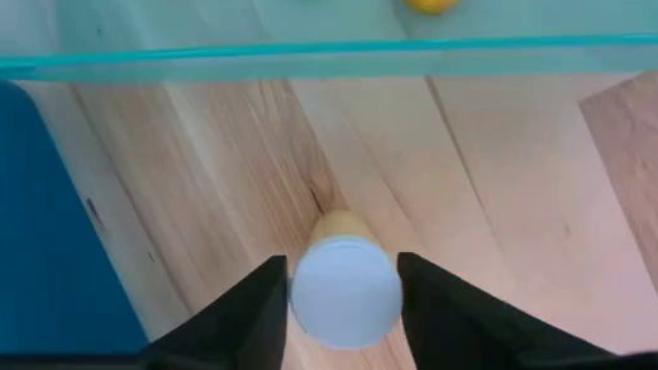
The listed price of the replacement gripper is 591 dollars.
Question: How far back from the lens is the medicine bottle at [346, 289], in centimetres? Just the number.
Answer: 9.6

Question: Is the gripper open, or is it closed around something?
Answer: The gripper is closed around an object with a round white top.

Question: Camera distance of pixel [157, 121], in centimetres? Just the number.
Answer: 15.8

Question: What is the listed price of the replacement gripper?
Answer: 591 dollars

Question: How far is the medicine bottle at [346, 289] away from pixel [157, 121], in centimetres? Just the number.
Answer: 10.7

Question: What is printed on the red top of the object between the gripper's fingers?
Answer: The top is white, not red.

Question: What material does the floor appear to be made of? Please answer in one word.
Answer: Wood

